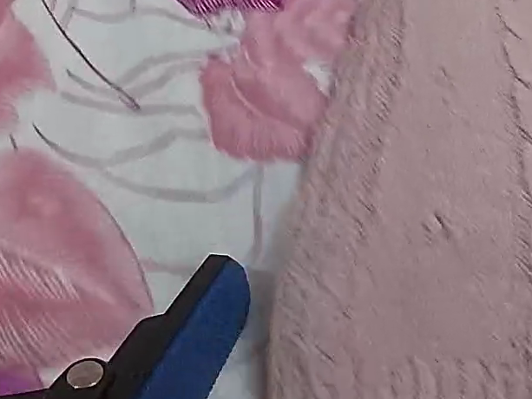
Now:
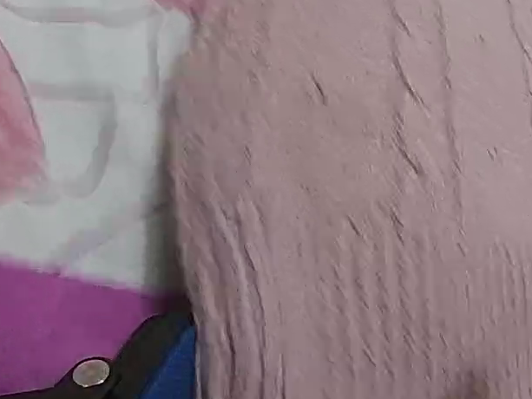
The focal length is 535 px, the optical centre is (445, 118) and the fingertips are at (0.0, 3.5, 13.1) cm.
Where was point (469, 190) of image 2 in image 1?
out of view
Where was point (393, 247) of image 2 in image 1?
[524, 383]
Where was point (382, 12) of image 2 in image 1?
[502, 125]
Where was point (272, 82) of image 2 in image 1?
[386, 227]
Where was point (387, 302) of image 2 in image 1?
out of view
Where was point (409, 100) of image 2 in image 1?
out of view
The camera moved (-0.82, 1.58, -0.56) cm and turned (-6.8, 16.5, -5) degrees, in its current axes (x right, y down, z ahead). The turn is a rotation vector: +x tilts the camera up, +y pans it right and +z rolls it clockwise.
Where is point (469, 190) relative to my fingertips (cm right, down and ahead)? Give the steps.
In image 1: out of view, so can't triangulate
Depth by eye ≈ 15.1 cm
Right of the camera = (x − centre x) × depth ÷ focal length = (469 − 445) × 15.1 ÷ 535 = 0.7 cm
Down from the camera = (y − centre y) × depth ÷ focal length = (190 − 118) × 15.1 ÷ 535 = 2.0 cm
Offset = (right, down, depth) − fingertips = (0.7, 2.0, 15.1) − (0.0, 3.5, 13.1) = (0.7, -1.5, 2.0) cm
Between the fingers? no
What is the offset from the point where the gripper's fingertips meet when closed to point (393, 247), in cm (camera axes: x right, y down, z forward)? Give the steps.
In image 1: (524, 383)
Lens distortion: too large to triangulate
Depth by eye ≈ 12.0 cm
Right of the camera = (x − centre x) × depth ÷ focal length = (393 − 445) × 12.0 ÷ 535 = -1.2 cm
Down from the camera = (y − centre y) × depth ÷ focal length = (247 − 118) × 12.0 ÷ 535 = 2.9 cm
Offset = (right, down, depth) − fingertips = (-1.2, 2.9, 12.0) − (0.0, 3.5, 13.1) = (-1.2, -0.6, -1.1) cm
Between the fingers? yes
